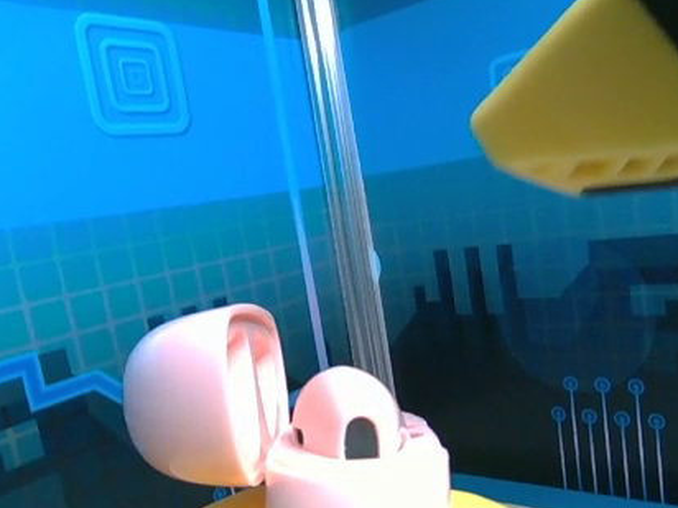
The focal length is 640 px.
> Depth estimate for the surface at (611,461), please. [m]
Roughly 0.715 metres
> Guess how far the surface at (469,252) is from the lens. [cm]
Roughly 78.5 centimetres
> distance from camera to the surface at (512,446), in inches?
Roughly 31.1 inches
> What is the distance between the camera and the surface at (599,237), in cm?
Roughly 68.8 centimetres
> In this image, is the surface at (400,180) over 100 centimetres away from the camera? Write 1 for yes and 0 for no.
0
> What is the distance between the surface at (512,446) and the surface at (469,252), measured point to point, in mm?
Roughly 252 millimetres
